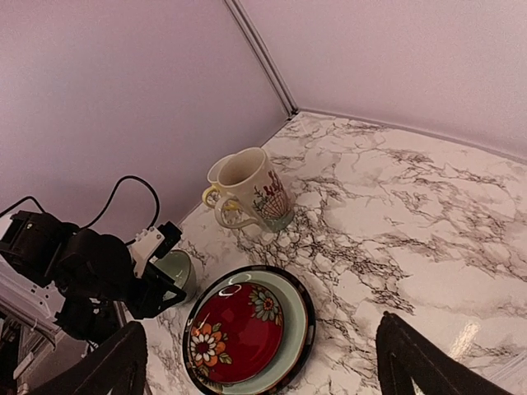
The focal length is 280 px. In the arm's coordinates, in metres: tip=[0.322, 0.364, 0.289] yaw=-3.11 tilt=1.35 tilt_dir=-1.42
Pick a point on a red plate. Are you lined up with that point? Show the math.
Red plate: pixel (236, 332)
Spot straight below the gripper: below the picture
Error right in the picture ≈ -0.161 m
Error up in the picture ≈ 0.122 m
Picture right, in the arm's axes = (cos(yaw), sin(yaw)) = (cos(-3.11), sin(-3.11)) = (-1.000, -0.032)
Picture up, in the arm's axes = (-sin(yaw), cos(yaw)) = (0.032, -1.000)
Move = error right × picture right + error up × picture up = -0.161 × (-1.000, -0.032) + 0.122 × (0.032, -1.000) = (0.165, -0.117) m
New position = tip + move = (0.322, 0.364) + (0.165, -0.117) = (0.487, 0.247) m
Distance to move = √(0.165² + (-0.117)²) = 0.202 m
Lined up (within 0.02 m)? 0.202 ≥ 0.02, so no
